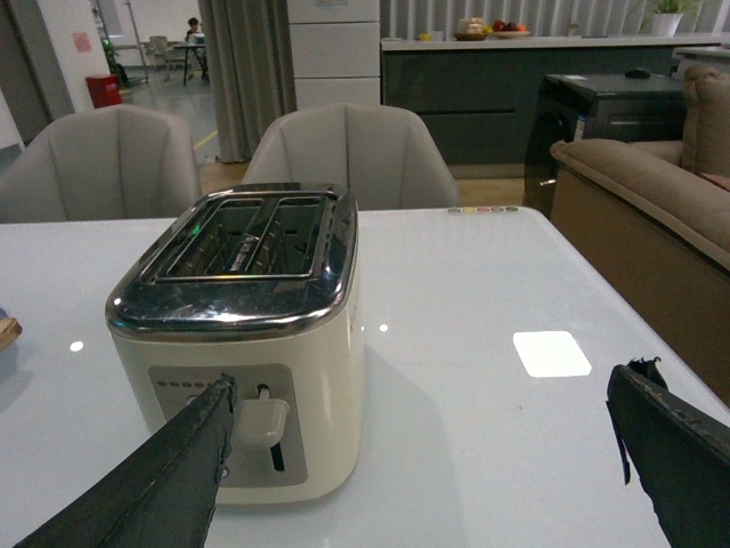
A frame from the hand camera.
<question>How far the fingers are from the toaster, in cm? Roughly is fine. Leave out the unit.</question>
<answer>16</answer>
